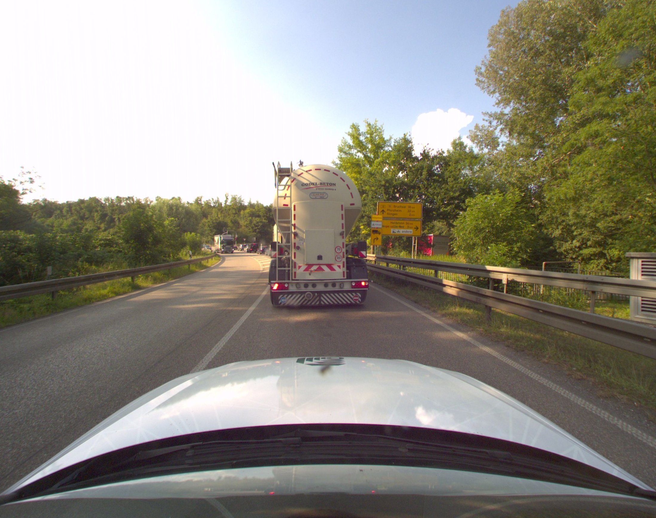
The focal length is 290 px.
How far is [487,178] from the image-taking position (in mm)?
32178

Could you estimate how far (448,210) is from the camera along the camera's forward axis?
2305 centimetres

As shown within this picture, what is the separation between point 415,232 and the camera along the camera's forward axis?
1790cm

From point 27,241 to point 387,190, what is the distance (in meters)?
26.0

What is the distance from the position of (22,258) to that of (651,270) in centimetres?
2859

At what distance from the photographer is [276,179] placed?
776cm

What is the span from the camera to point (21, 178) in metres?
16.6

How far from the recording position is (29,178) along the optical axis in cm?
1697

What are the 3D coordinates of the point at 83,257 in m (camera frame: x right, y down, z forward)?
(-12.92, -0.06, 14.78)

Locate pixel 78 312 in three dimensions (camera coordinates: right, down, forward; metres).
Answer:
(-6.26, 1.33, 7.08)

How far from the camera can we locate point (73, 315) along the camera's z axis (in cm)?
688

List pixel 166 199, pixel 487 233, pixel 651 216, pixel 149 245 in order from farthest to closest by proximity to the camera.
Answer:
pixel 166 199 > pixel 149 245 > pixel 487 233 > pixel 651 216

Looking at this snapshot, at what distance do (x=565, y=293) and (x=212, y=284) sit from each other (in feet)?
41.1

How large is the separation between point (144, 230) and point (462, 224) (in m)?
18.8

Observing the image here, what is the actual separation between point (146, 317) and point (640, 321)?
1116 cm

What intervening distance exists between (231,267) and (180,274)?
6035mm

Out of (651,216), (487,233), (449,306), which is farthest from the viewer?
(487,233)

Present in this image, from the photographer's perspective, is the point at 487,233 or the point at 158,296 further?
the point at 487,233

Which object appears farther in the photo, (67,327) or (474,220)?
(474,220)

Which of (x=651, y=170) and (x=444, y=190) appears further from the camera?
(x=444, y=190)

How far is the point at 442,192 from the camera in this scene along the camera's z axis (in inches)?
948

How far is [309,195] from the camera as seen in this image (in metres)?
7.43

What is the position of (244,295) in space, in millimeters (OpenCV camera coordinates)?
(-2719, 1150, 9381)
